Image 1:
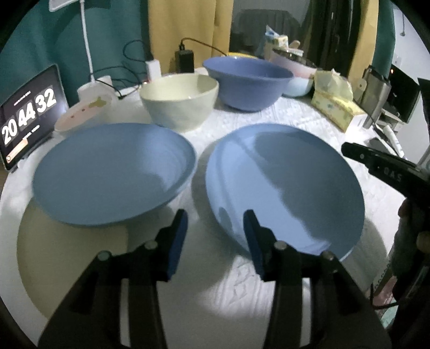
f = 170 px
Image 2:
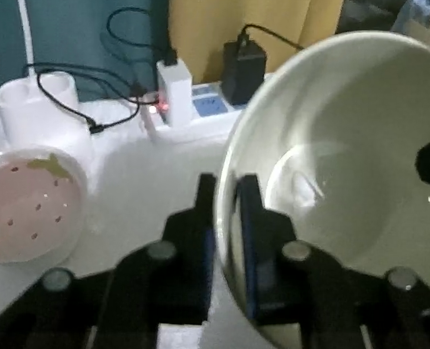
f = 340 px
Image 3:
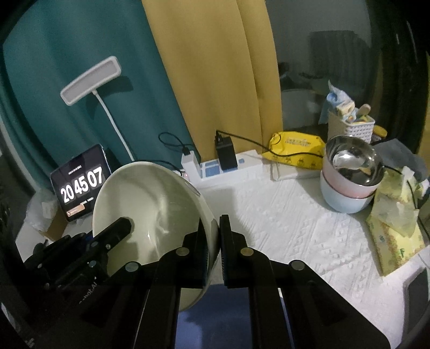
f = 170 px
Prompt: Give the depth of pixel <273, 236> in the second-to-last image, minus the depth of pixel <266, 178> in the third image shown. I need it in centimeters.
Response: -27.1 centimeters

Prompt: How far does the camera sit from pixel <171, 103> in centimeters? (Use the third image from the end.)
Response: 18.3 centimeters

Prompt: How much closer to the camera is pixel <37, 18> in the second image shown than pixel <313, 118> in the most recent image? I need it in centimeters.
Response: 28.2 centimeters

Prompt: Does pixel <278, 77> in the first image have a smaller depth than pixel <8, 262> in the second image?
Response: No

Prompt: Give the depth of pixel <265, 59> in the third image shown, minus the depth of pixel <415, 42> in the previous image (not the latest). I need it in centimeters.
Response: 14.4 centimeters

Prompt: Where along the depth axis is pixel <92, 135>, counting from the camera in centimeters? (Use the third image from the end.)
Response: 18.6 centimeters

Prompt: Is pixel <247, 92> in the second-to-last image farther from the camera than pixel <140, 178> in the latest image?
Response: Yes

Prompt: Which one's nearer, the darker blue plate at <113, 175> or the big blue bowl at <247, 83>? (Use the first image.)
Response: The darker blue plate

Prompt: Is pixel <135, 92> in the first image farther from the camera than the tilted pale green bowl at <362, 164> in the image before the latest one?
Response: Yes

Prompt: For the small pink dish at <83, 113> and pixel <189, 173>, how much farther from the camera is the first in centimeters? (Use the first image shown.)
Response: 8.9 centimeters

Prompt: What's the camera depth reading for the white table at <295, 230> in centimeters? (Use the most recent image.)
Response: 24.6 centimeters

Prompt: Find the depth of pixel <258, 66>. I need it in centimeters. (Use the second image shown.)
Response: 35.5 centimeters

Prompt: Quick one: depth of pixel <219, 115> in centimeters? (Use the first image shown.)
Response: 28.0 centimeters

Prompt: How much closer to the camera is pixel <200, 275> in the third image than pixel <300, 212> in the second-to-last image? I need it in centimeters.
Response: 9.0 centimeters

